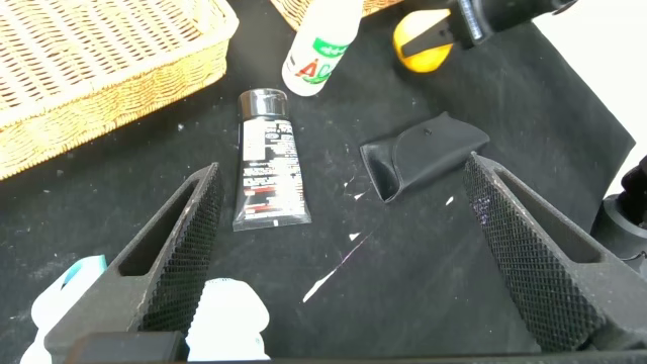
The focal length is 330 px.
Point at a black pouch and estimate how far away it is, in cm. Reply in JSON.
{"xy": [409, 158], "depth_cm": 37.2}
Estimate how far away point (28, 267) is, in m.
0.233
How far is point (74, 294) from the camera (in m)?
0.191
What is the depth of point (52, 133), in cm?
24.3
